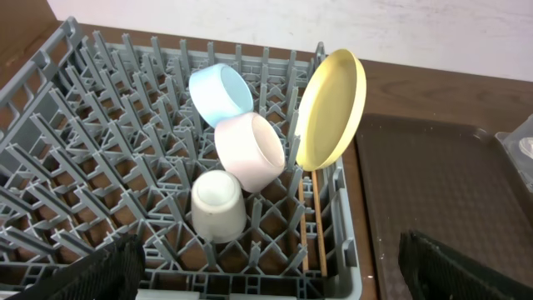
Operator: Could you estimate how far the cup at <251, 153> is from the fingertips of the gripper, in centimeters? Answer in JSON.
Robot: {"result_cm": 25.4}
